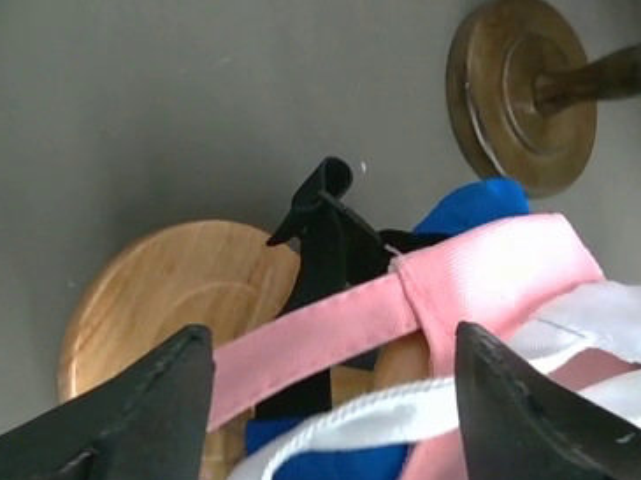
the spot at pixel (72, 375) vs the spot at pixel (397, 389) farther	The spot at pixel (72, 375).
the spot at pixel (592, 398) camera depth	162 millimeters.
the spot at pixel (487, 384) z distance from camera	116 millimeters.
